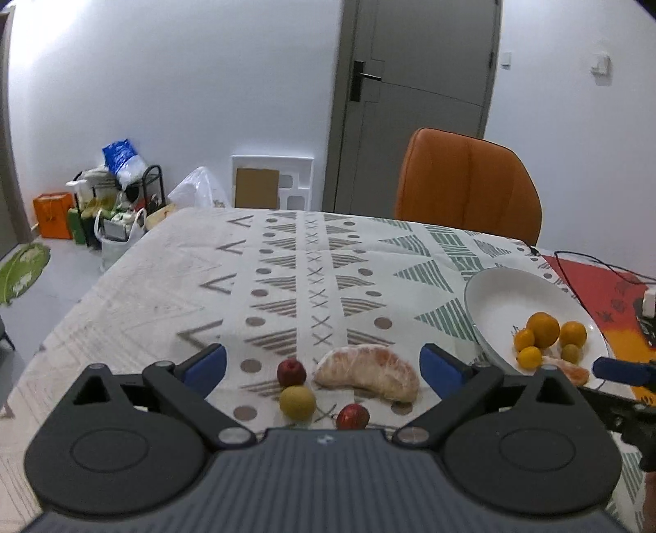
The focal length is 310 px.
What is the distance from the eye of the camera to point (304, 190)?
1.681 metres

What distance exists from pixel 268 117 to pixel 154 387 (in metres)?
1.670

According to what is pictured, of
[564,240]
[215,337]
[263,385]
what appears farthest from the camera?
[564,240]

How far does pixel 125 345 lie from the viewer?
0.791 feet

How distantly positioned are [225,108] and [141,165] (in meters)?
0.608

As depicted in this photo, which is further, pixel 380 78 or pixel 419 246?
pixel 380 78

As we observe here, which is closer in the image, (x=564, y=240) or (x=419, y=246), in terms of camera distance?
(x=419, y=246)

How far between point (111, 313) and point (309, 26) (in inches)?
63.54

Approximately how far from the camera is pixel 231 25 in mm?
1157

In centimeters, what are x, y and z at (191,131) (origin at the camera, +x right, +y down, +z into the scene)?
(-76.5, -81.8, 149.1)

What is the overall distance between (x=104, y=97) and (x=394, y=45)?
1747 mm

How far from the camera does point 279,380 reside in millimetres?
234

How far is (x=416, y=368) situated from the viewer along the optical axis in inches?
10.18

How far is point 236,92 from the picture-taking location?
4.541 feet

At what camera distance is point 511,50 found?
41.51 inches

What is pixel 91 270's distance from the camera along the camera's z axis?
4.781 feet

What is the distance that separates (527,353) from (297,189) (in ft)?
5.156

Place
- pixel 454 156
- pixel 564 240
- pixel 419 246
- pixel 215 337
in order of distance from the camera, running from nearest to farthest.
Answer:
pixel 215 337 < pixel 419 246 < pixel 454 156 < pixel 564 240

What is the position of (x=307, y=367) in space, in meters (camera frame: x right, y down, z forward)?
(-0.015, 0.081, 0.256)

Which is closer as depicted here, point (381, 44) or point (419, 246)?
point (419, 246)

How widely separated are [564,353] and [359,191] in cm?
155.5

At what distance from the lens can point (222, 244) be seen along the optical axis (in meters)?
0.412

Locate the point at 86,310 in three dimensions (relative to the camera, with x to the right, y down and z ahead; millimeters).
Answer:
(-272, 41, 269)
